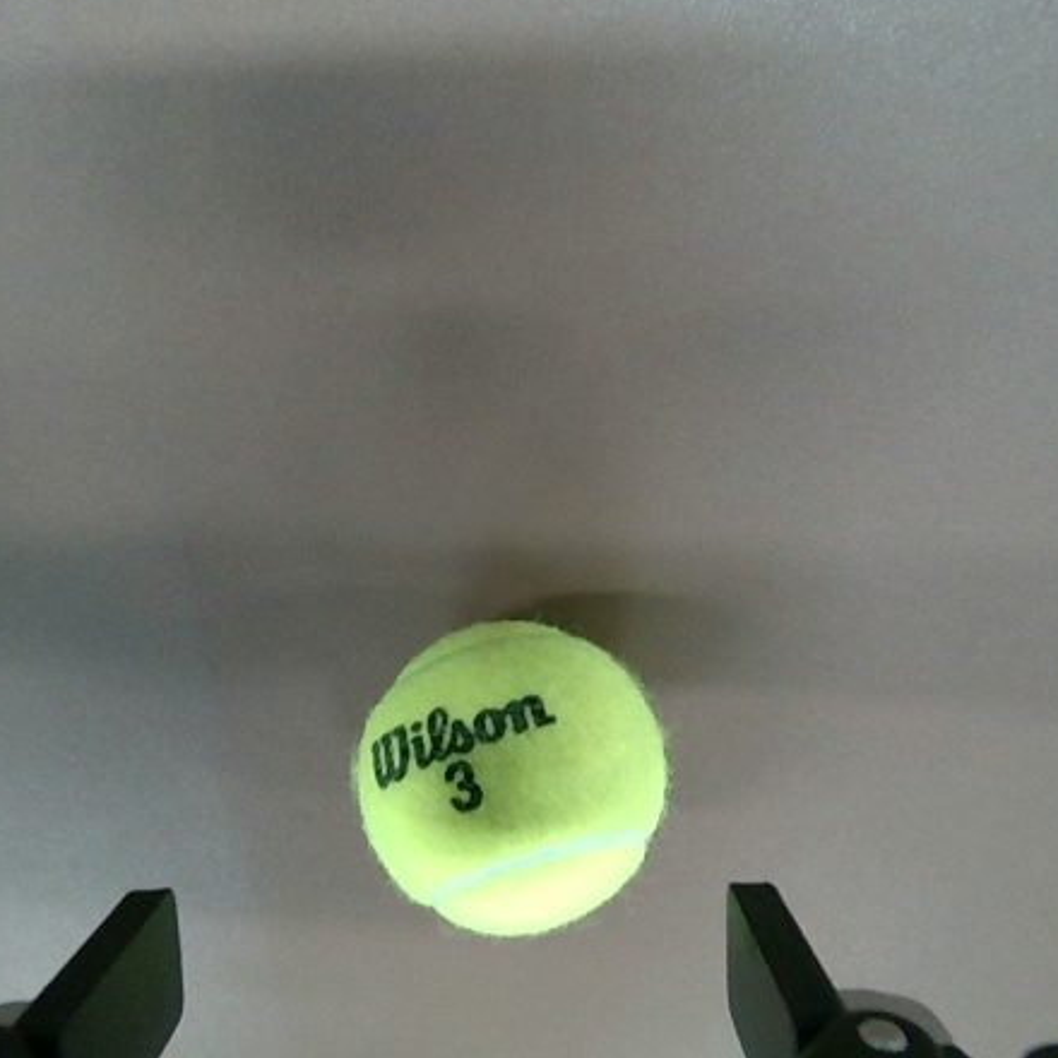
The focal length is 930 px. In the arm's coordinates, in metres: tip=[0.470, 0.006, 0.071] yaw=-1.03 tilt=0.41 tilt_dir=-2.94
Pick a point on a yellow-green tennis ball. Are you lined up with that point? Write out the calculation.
Yellow-green tennis ball: at (513, 775)
Spot straight below the gripper: (471, 826)
Error right in the image ≈ 0.008 m
Error up in the image ≈ 0.009 m
Image right, in the arm's axes = (cos(yaw), sin(yaw)) = (cos(-1.03), sin(-1.03)) = (0.515, -0.857)
Image up, in the arm's axes = (-sin(yaw), cos(yaw)) = (0.857, 0.515)
Move = error right × image right + error up × image up = 0.008 × (0.515, -0.857) + 0.009 × (0.857, 0.515) = (0.012, -0.002) m
New position = tip + move = (0.470, 0.006) + (0.012, -0.002) = (0.482, 0.004) m
Distance to move = √(0.012² + (-0.002)²) = 0.012 m
Lined up (within 0.02 m)? 0.012 < 0.02, so yes
